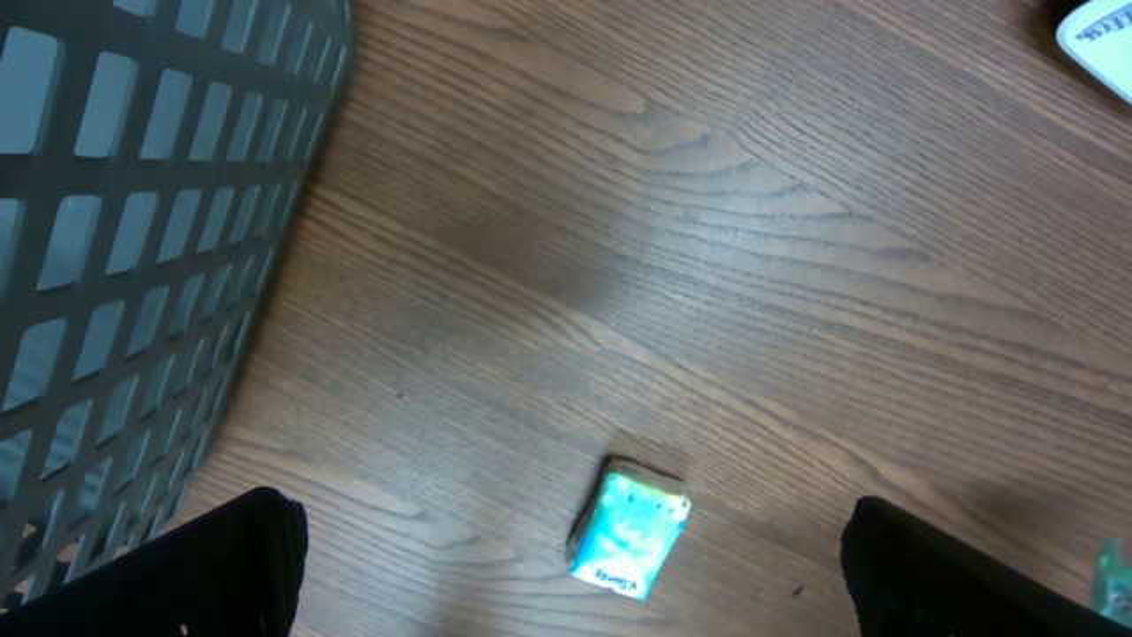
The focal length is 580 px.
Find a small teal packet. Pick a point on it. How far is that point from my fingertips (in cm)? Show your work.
Where the fingertips would meet: pixel (563, 523), depth ≈ 9.5 cm
Small teal packet: pixel (630, 528), depth ≈ 33.8 cm
Forward = object depth − fingertip depth = 33.8 − 9.5 = 24.3 cm
Right of the fingertips ≈ 3.7 cm
Down from the fingertips ≈ 8.9 cm
Total distance = √(forward² + right² + down²) = √(24.3² + 3.7² + 8.9²) = 26.1 cm
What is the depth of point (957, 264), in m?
0.329
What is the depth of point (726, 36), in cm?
30.4
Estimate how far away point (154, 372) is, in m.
0.219
